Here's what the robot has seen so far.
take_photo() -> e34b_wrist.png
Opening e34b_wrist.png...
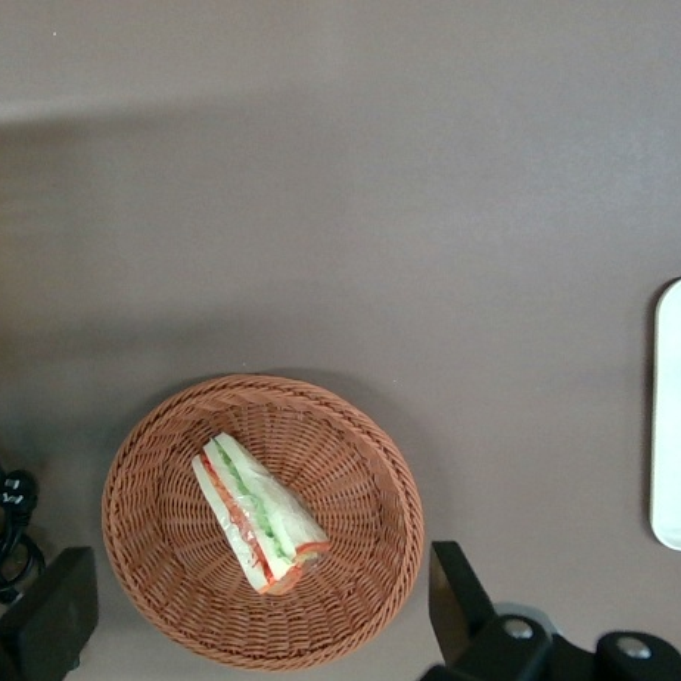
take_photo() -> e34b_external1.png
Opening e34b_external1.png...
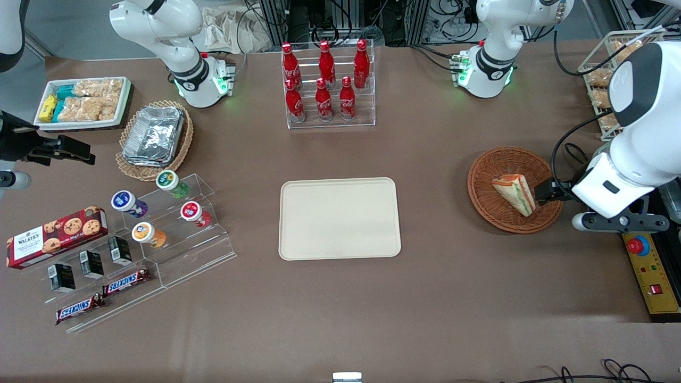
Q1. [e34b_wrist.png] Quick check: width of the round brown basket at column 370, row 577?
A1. 29.5 cm

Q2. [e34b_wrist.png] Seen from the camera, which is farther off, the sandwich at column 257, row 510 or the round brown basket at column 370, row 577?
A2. the round brown basket

